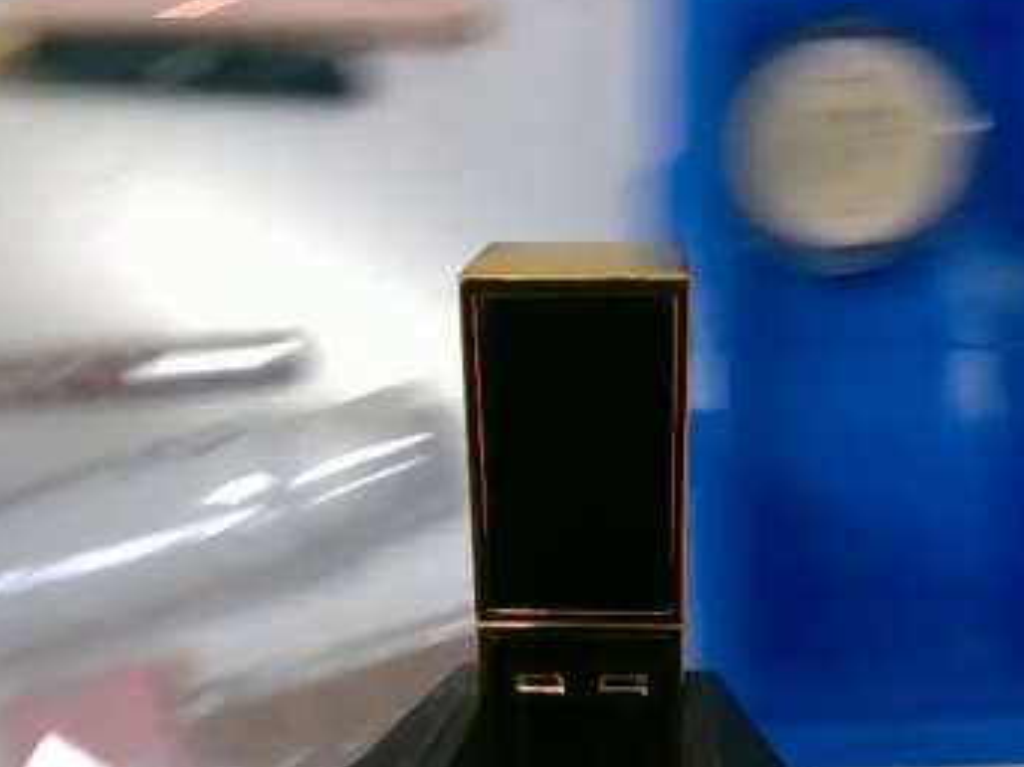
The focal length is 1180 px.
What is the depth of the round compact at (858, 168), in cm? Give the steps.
Real size ≈ 5.4 cm
Edges: (858, 34), (858, 249)
Size in pixels = 249 - 34 = 215 px
Distance from the camera = focal length · real size / size in pixels = 1180 · 5.4 / 215 = 29.6 cm
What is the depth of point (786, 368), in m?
0.326
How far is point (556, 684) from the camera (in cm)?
12.8
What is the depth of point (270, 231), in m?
0.329
